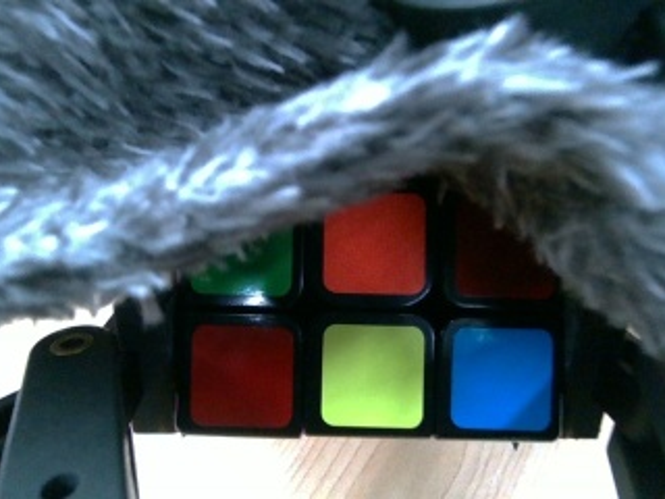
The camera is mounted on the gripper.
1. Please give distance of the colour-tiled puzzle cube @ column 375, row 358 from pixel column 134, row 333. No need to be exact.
~0.04 meters
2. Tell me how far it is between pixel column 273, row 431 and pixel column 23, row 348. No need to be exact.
~0.15 meters
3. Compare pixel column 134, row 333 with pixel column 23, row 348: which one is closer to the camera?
Pixel column 134, row 333
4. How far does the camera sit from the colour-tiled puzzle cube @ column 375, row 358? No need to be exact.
~0.07 meters
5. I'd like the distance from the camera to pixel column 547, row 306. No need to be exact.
~0.07 meters
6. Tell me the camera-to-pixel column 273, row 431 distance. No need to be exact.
~0.08 meters
